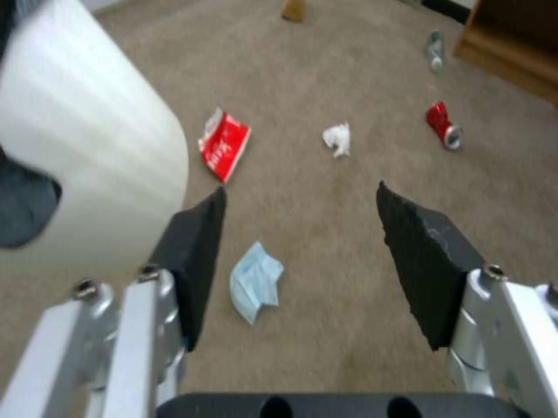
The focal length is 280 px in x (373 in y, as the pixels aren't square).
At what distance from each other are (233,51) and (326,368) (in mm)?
844

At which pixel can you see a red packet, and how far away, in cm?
[224, 144], 71.9 cm

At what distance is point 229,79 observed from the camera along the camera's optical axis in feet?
2.997

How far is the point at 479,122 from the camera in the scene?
3.107ft

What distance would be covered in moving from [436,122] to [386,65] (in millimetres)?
297

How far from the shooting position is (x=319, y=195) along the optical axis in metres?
0.707

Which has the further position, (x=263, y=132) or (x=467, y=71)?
(x=467, y=71)

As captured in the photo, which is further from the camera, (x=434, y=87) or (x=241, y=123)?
(x=434, y=87)

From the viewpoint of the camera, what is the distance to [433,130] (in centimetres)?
89.7

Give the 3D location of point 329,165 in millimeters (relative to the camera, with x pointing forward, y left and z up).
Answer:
(764, -135, 91)

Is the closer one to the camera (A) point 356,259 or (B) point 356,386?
(B) point 356,386

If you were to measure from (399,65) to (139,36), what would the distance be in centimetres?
95.5

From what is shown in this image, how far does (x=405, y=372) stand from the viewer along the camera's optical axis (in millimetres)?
512

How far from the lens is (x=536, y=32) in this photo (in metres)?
1.071

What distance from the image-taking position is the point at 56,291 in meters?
0.508

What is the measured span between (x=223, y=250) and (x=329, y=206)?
10.53 inches

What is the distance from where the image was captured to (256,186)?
2.283ft

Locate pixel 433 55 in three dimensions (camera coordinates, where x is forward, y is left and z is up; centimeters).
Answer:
(109.8, -59.9, 45.3)
